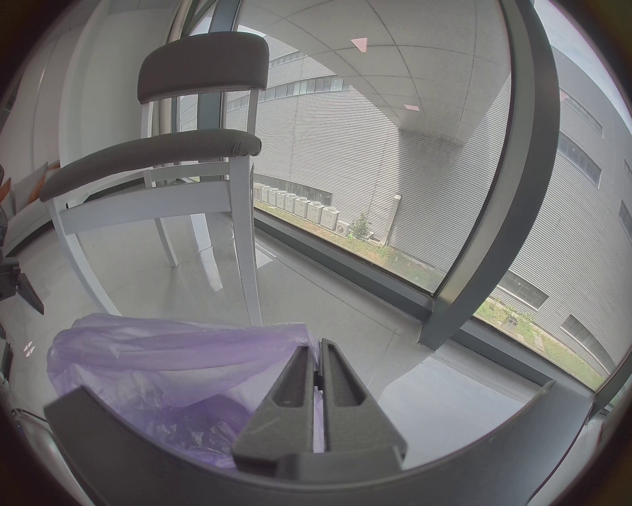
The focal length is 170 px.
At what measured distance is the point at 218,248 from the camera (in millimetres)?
693

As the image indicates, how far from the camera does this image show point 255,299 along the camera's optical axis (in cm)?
28.7

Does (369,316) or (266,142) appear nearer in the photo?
(369,316)

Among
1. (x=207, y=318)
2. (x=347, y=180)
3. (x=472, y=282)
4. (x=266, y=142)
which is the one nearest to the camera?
(x=472, y=282)

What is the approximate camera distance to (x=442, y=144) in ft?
1.096

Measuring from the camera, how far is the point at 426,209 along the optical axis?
43.0 cm

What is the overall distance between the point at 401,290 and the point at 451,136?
0.473m

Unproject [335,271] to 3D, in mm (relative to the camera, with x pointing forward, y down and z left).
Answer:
(636, 64, -75)

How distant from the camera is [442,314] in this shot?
365 mm

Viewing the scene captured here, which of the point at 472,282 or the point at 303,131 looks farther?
the point at 303,131

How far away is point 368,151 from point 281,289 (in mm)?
524

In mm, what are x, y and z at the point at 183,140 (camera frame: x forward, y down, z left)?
(124, -113, 133)

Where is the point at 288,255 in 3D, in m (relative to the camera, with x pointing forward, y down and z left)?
(0.726, 0.006, 0.117)

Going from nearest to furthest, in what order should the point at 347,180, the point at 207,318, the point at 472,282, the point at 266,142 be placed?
the point at 472,282 < the point at 207,318 < the point at 347,180 < the point at 266,142

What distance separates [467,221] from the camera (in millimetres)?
365

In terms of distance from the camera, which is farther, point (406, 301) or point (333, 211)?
point (333, 211)

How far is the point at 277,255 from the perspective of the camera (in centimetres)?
71.4

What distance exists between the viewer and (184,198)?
0.164 meters

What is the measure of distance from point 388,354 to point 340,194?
527mm

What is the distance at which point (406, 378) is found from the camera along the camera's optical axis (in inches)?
13.29

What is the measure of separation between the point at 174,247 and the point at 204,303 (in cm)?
41.0

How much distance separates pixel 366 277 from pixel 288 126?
26.36 inches

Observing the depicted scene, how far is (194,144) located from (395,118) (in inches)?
19.95
